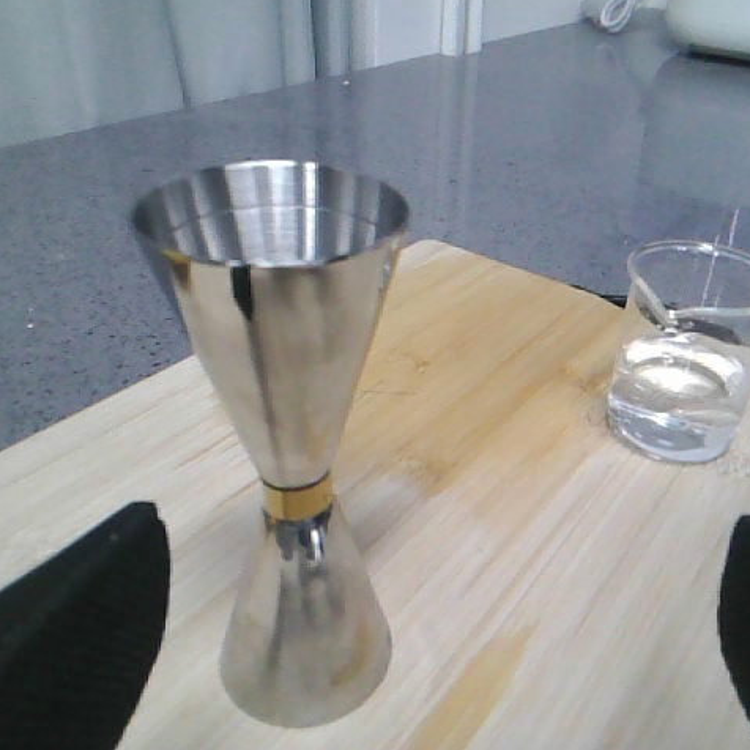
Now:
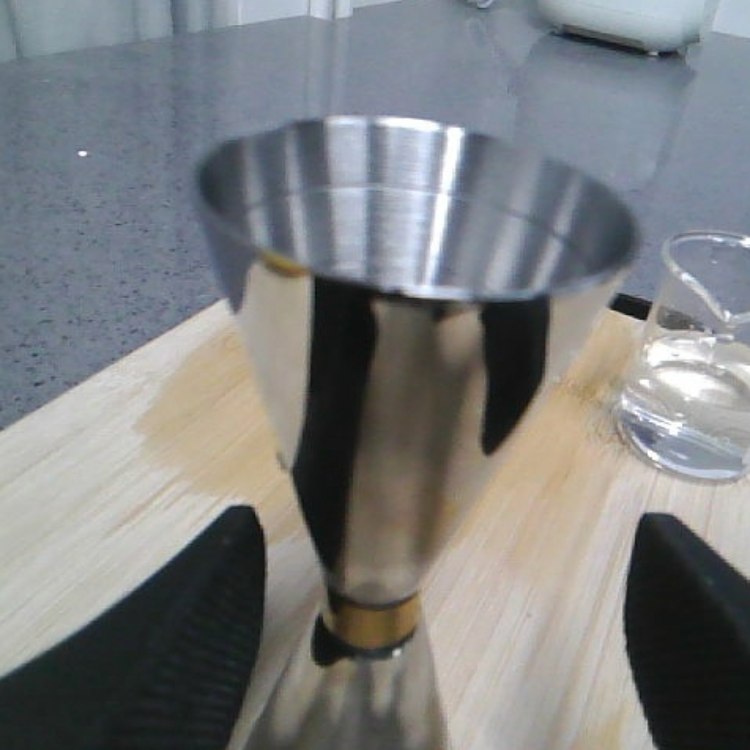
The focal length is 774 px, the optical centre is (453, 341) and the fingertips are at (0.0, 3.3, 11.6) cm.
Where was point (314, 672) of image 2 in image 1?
[256, 542]
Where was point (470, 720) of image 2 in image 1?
[409, 619]
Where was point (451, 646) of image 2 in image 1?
[408, 567]
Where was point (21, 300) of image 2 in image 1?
[155, 302]
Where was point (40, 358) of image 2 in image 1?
[161, 346]
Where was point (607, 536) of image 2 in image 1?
[567, 498]
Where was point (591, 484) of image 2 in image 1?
[568, 457]
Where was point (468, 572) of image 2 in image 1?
[439, 516]
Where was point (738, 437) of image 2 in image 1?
[699, 422]
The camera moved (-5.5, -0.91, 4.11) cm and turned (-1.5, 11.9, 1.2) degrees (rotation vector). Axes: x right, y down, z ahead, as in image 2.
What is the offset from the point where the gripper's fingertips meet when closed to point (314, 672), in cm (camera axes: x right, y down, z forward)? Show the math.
Match in image 1: (256, 542)
Lens distortion: small
Corrected for the turn = (256, 542) rotated by (1.5, -11.9, -1.2) degrees = (79, 541)
Parallax in x = 79 − 314 = -235 px
Pixels from centre = 79 − 453 = -374 px
Depth = (focal length × move right − pixels from centre × move ahead) ÷ parallax = (774 × (-5.5) − (-374) × 4.11) ÷ (-235) = (-4257 − (-1537.14)) ÷ (-235) = -2719.86 ÷ (-235) = 11.6 cm
Right of the camera = (x − centre x) × depth ÷ focal length = (314 − 453) × 11.6 ÷ 774 = -2.1 cm
Down from the camera = (y − centre y) × depth ÷ focal length = (672 − 341) × 11.6 ÷ 774 = 5.0 cm
Offset = (right, down, depth) − fingertips = (-2.1, 5.0, 11.6) − (0.0, 3.3, 11.6) = (-2.1, 1.7, 0.0) cm
Between the fingers? maybe
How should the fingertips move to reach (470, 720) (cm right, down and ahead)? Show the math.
Match in image 1: (409, 619)
Lens distortion: small
Corrected for the turn = (409, 619) rotated by (1.5, -11.9, -1.2) degrees = (250, 608)
Parallax in x = 250 − 470 = -220 px
Pixels from centre = 250 − 453 = -203 px
Depth = (focal length × move right − pixels from centre × move ahead) ÷ parallax = (774 × (-5.5) − (-203) × 4.11) ÷ (-220) = (-4257 − (-834.33)) ÷ (-220) = -3422.67 ÷ (-220) = 15.6 cm
Right of the camera = (x − centre x) × depth ÷ focal length = (470 − 453) × 15.6 ÷ 774 = 0.3 cm
Down from the camera = (y − centre y) × depth ÷ focal length = (720 − 341) × 15.6 ÷ 774 = 7.6 cm
Offset = (right, down, depth) − fingertips = (0.3, 7.6, 15.6) − (0.0, 3.3, 11.6) = (0.3, 4.3, 4.0) cm
Between the fingers? no
